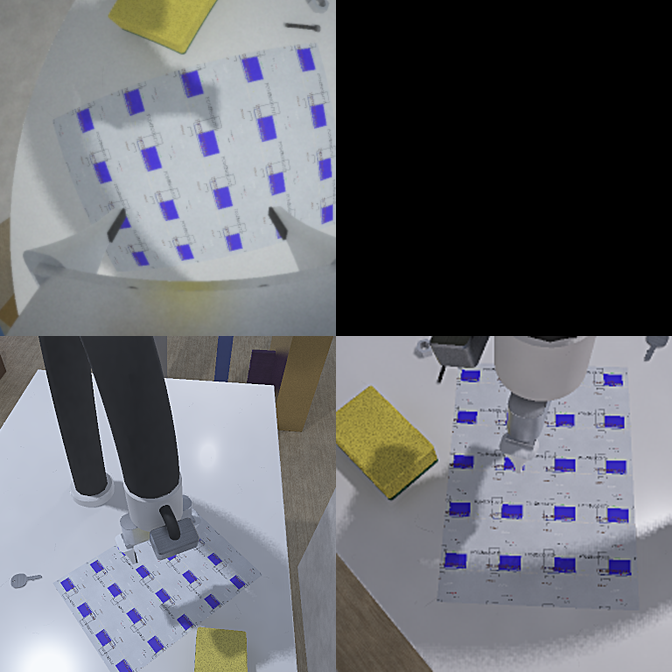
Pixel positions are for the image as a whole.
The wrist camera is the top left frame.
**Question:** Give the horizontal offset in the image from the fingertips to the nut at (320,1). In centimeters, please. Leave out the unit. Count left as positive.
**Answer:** -13.0

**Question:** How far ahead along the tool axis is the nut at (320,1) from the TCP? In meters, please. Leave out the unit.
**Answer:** 0.094

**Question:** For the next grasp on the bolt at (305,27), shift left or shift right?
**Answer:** right

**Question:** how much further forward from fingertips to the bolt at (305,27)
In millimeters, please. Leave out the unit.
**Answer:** 92

